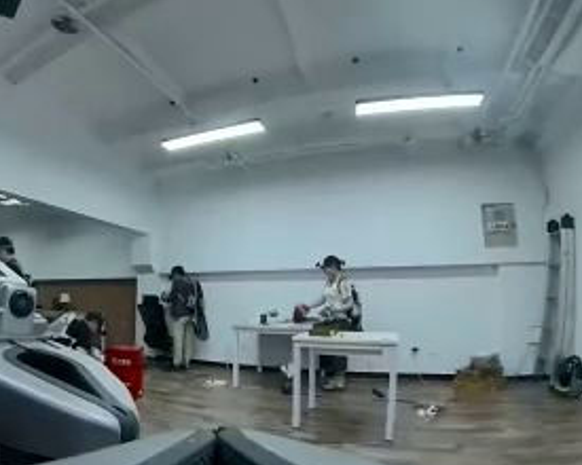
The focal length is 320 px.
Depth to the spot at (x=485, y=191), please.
4.87m
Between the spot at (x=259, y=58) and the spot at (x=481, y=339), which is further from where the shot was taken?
The spot at (x=481, y=339)
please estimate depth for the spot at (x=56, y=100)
3.24m
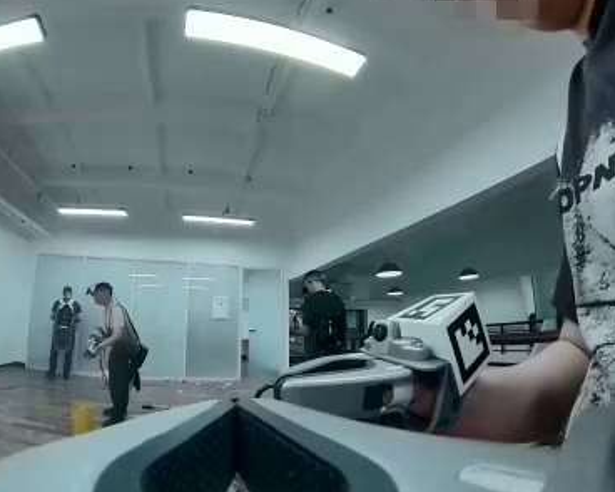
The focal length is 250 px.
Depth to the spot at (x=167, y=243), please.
4.63m
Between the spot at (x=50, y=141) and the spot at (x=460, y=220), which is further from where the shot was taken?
The spot at (x=460, y=220)
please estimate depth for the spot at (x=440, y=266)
5.42m
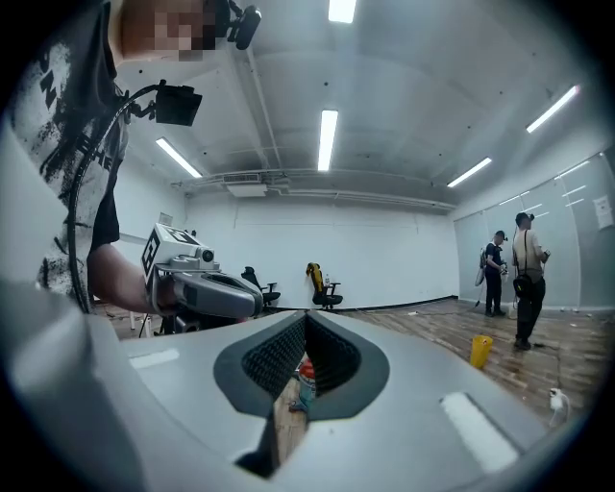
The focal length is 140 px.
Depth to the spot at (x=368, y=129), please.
2.41m
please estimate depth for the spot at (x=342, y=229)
3.61m
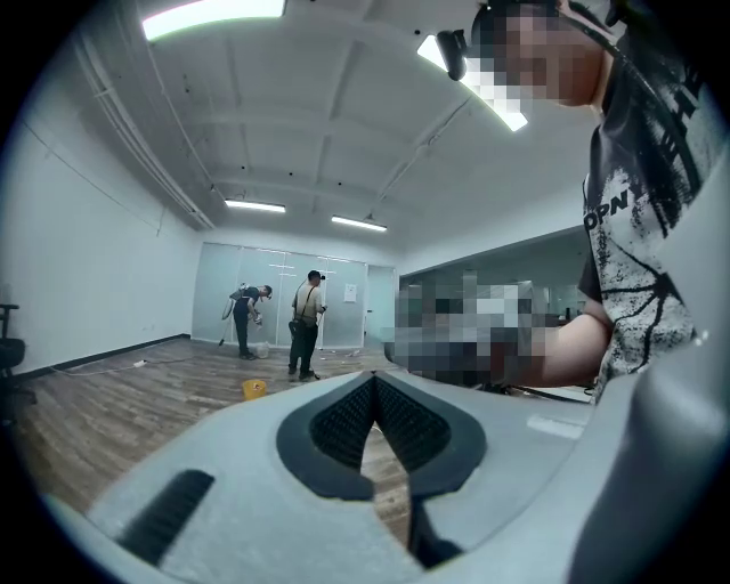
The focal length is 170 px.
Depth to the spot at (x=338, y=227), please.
4.63m
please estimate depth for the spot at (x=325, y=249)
4.45m
